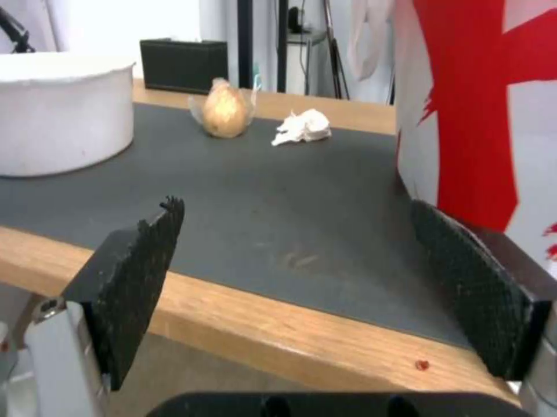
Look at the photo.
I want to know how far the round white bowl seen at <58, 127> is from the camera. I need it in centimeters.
33.8 cm.

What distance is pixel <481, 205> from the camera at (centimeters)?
17.6 cm.

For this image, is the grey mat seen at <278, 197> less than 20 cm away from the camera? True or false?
False.

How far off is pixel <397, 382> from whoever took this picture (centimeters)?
18.8 cm.

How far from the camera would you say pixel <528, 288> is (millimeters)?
73 mm.

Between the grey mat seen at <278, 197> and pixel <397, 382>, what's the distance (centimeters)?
20.2 cm.

